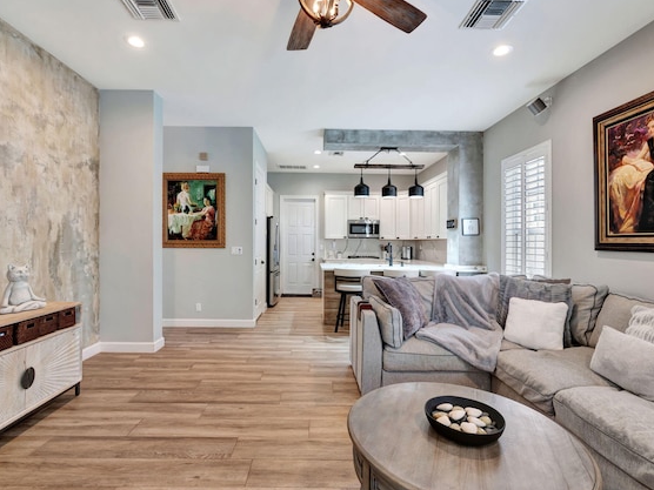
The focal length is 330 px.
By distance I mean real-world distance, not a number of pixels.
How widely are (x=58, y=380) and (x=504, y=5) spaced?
4040mm

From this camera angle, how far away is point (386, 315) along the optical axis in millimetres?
2511

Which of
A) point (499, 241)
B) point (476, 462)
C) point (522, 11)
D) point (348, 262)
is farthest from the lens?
point (348, 262)

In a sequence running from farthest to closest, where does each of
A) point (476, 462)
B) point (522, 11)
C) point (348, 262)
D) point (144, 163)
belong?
point (348, 262)
point (144, 163)
point (522, 11)
point (476, 462)

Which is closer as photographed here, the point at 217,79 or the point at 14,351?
the point at 14,351

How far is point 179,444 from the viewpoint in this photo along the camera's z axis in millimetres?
1973

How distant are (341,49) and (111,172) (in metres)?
2.71

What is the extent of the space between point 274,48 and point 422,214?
4.58 meters

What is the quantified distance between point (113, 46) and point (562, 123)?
419cm

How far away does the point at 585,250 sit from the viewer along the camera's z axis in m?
3.10

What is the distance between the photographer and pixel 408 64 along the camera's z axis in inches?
117

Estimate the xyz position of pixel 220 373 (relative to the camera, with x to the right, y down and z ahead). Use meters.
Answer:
(-1.00, 1.20, 3.05)

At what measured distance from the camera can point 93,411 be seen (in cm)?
232

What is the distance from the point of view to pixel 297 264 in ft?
24.1

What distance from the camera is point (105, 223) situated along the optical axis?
3500mm

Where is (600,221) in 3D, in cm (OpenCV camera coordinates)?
(234, -20, 289)

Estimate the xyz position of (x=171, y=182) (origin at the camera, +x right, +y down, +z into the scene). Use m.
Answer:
(-2.19, -0.87, 4.55)

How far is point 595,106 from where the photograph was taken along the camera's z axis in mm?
2946

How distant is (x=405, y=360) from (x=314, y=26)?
2.32m

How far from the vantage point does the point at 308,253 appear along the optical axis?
7.38 metres

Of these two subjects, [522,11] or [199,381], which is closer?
[522,11]

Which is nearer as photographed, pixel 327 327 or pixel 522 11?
pixel 522 11

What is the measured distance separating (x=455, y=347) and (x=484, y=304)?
2.50 ft
